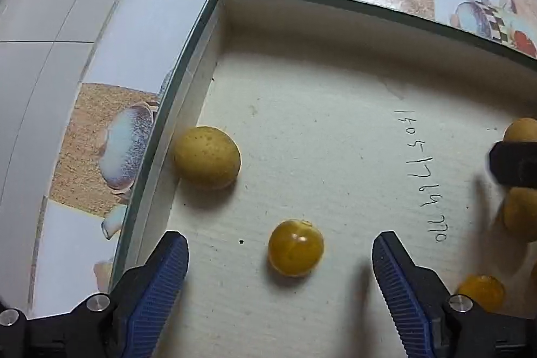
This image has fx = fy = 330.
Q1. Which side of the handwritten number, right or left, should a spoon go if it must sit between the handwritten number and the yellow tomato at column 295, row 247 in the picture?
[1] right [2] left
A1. 2

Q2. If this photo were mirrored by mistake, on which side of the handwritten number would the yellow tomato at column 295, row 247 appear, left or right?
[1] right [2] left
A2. 1

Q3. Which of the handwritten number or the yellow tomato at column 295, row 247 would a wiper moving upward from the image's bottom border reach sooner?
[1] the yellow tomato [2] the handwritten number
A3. 1

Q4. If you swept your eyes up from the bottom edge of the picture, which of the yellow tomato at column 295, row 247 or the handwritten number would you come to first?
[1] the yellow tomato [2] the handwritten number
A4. 1

